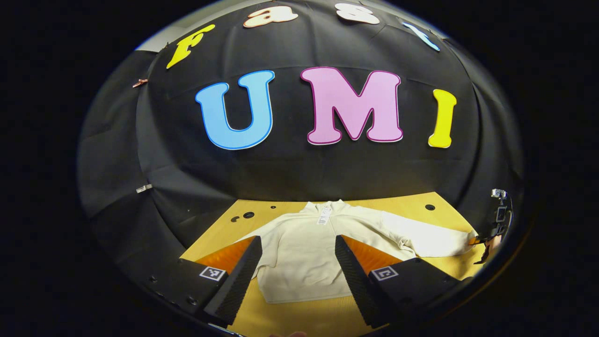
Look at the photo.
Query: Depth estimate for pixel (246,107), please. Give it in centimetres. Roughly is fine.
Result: 46
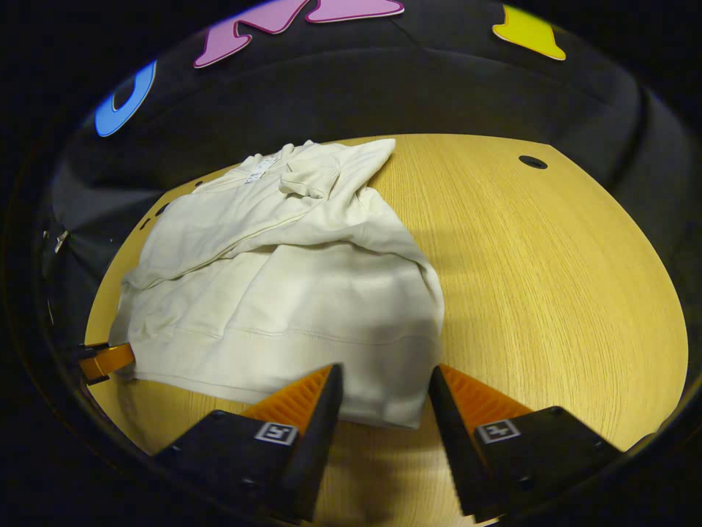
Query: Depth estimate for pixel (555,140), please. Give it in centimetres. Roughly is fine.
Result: 33
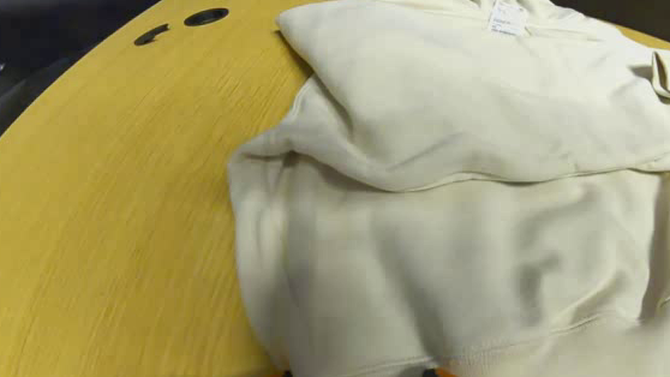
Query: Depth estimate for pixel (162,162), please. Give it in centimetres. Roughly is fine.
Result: 24
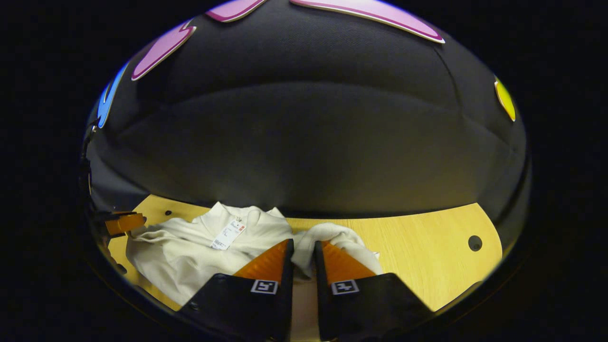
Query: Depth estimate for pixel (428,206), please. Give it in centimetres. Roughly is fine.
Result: 23
